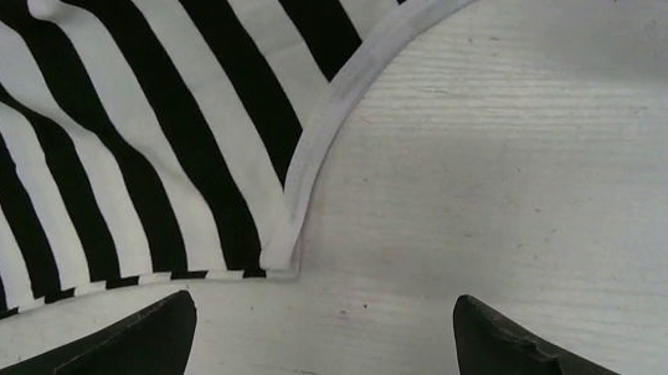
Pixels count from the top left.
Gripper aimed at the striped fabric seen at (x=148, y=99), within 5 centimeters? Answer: No.
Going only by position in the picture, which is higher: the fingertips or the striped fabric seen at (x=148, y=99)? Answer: The striped fabric seen at (x=148, y=99).
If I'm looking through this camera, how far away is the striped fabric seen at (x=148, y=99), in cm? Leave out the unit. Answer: 22.3
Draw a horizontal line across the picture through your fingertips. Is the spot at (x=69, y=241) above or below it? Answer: Above.
